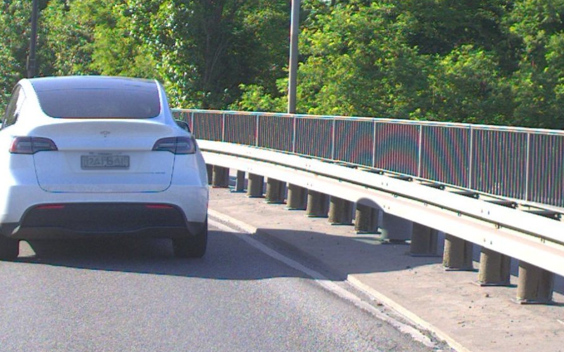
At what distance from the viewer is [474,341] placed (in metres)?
12.8

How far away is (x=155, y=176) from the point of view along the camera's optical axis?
59.3ft

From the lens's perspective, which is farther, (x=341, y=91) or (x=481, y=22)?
(x=481, y=22)

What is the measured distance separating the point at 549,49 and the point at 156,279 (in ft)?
68.2

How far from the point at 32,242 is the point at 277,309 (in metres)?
3.68

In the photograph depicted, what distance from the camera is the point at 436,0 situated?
3972cm

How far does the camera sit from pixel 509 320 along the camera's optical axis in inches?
542

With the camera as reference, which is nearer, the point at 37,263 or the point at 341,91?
the point at 37,263

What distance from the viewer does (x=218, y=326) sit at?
46.0ft

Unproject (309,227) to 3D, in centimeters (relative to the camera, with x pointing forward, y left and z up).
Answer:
(2221, -28, -52)

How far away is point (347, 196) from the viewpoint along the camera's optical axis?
77.7 feet

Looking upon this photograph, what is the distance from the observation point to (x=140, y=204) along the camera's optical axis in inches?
710

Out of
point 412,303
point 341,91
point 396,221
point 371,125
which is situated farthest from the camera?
point 341,91

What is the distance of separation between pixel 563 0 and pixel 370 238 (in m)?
19.5

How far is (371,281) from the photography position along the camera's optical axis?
1665 cm

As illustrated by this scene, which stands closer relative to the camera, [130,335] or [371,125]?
[130,335]

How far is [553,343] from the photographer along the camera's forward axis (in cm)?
1255

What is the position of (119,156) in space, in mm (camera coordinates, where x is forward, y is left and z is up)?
(18051, 1353, 161)

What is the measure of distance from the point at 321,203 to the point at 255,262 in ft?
19.6

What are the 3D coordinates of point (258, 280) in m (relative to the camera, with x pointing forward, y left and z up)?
(17.59, 0.19, -0.84)

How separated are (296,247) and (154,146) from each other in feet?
9.20

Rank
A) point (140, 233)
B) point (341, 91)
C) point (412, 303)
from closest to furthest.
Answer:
point (412, 303) < point (140, 233) < point (341, 91)

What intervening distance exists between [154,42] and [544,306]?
4110 centimetres
